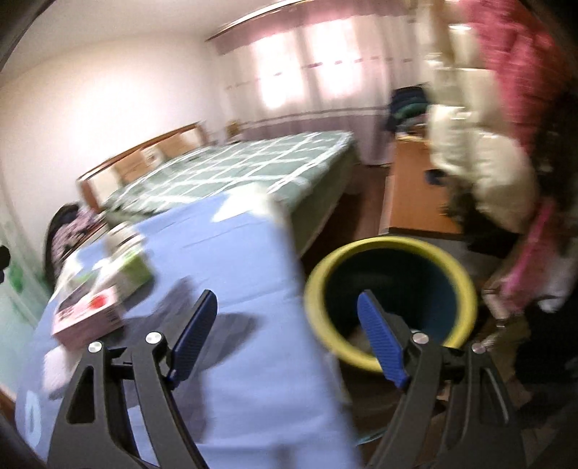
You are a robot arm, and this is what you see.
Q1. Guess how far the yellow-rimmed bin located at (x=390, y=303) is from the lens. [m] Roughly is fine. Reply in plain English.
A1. 0.4 metres or so.

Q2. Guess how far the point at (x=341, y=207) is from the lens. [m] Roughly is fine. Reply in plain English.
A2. 2.1 metres or so.

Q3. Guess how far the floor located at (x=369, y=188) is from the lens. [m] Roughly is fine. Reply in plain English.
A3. 2.3 metres or so.

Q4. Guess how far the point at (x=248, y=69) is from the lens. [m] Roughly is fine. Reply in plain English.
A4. 2.6 metres or so.

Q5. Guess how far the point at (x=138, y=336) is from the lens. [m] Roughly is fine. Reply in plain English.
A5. 0.2 metres or so.

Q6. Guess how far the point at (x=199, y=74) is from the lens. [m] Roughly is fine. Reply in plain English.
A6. 2.6 metres or so.

